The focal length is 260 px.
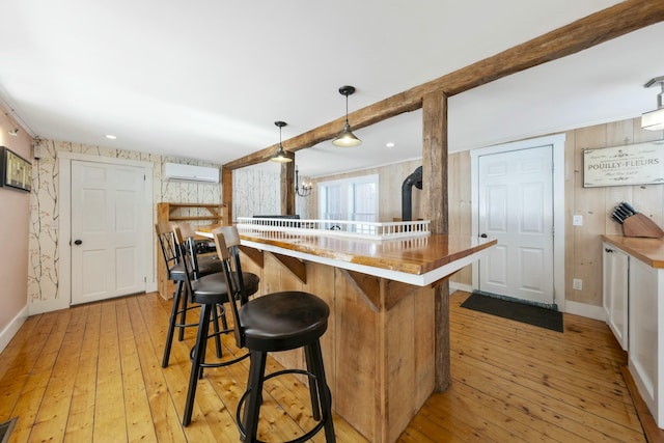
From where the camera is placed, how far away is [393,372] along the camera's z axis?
133cm

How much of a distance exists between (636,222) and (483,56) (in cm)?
250

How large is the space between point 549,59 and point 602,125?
2183 millimetres

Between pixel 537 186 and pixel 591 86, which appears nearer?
pixel 591 86

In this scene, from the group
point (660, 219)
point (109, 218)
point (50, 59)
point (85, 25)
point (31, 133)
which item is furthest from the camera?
point (109, 218)

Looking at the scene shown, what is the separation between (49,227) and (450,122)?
5098mm

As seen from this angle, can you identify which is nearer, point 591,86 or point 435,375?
point 435,375

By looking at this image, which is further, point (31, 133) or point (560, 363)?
point (31, 133)

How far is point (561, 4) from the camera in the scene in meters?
1.26

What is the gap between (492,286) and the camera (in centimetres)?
362

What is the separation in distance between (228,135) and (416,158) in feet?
10.2

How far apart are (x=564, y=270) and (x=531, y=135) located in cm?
170

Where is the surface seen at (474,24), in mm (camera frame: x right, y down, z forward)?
(770, -1063, 1379)

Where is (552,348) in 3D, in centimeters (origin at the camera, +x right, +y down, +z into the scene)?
(197, 113, 229)

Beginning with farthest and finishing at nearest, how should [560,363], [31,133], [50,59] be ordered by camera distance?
[31,133] → [560,363] → [50,59]

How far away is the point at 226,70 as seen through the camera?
1.81 metres

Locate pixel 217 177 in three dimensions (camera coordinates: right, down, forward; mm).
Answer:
(-2088, -794, 4656)

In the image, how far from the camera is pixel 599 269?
2.86 meters

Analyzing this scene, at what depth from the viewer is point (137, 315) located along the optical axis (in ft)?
10.1

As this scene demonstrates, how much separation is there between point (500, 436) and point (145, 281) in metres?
4.61

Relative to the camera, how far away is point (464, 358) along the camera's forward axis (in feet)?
7.06

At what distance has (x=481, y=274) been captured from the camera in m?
3.72

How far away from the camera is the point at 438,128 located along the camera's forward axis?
5.99 ft
